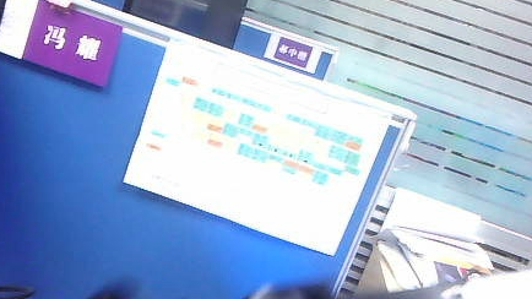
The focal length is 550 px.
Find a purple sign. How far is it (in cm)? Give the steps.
Location: (74, 43)
Edges: (31, 28), (114, 57)
Apparent span = √((114 − 31)² + (57 − 28)²) = 88 px
True span ≈ 10.7 cm
Distance from the camera = focal length × true span / apparent span = 550 × 10.7 / 88 = 66.9 cm
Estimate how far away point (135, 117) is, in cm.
68.0
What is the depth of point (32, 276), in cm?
74.5
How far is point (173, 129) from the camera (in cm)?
67.7
